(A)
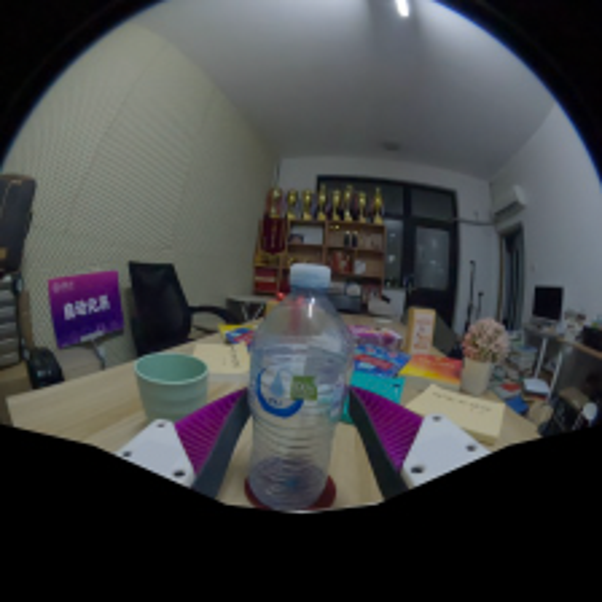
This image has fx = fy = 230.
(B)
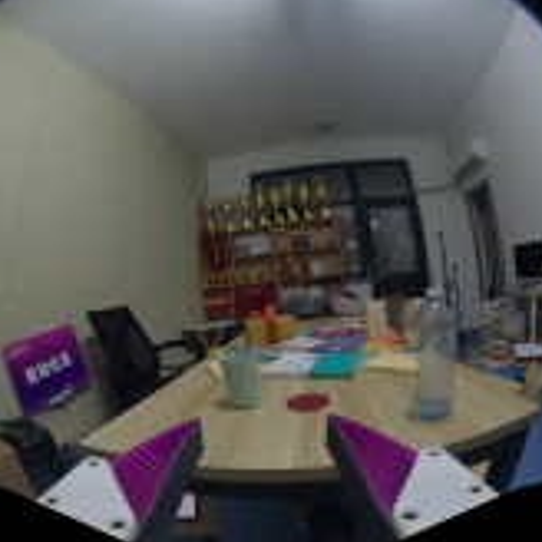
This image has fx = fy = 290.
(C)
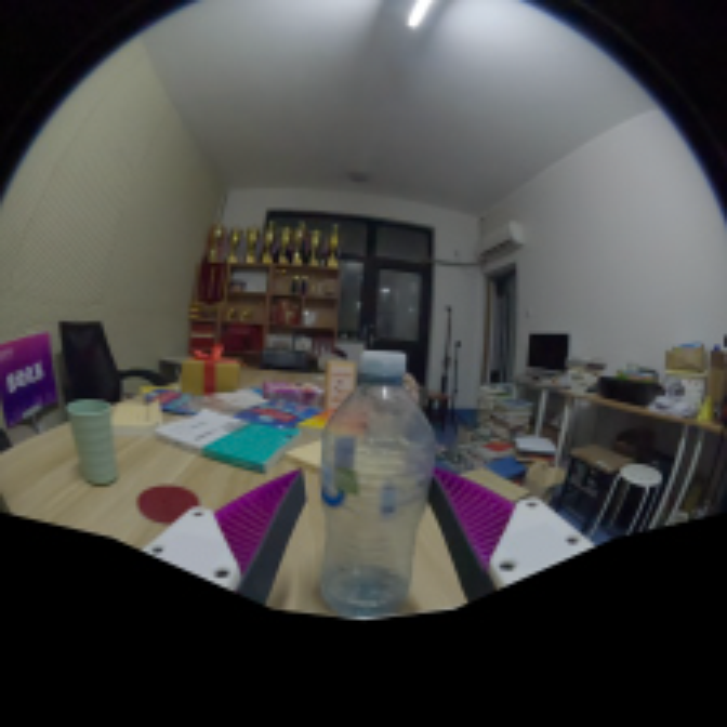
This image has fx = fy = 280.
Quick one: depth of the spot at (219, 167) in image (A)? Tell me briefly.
Looks like 208 cm.
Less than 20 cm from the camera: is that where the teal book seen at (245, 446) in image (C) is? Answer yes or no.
no
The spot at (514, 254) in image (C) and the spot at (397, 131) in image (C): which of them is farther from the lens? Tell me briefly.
the spot at (514, 254) in image (C)
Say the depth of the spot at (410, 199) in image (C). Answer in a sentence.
Its depth is about 340 cm.
